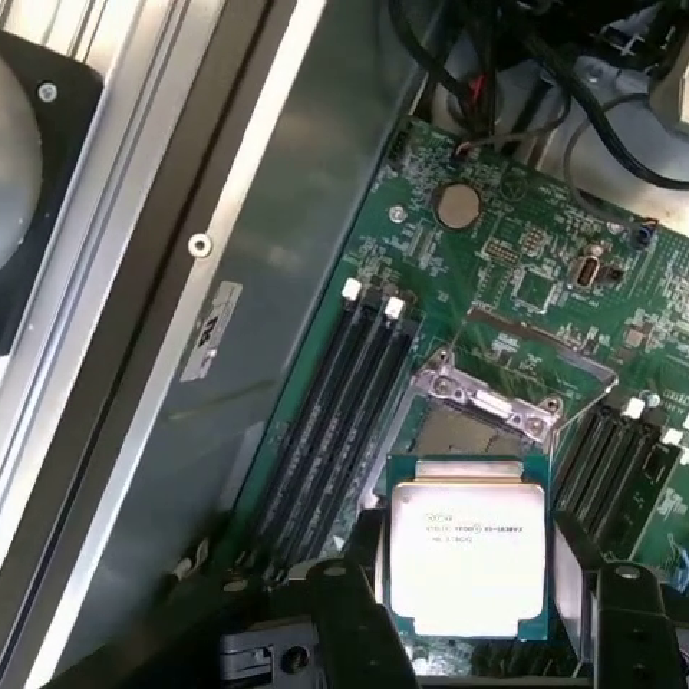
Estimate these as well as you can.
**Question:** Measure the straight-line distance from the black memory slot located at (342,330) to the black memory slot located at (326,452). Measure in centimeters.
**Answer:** Straight line: 5.8 centimeters.

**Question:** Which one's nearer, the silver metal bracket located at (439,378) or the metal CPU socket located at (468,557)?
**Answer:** the metal CPU socket

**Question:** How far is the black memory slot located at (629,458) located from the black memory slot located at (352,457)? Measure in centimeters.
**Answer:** Estimated: 13.0 centimeters.

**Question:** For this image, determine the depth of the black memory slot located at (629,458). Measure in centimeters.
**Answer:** About 26.4 centimeters.

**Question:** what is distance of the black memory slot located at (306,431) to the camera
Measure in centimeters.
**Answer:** Around 27.0 centimeters.

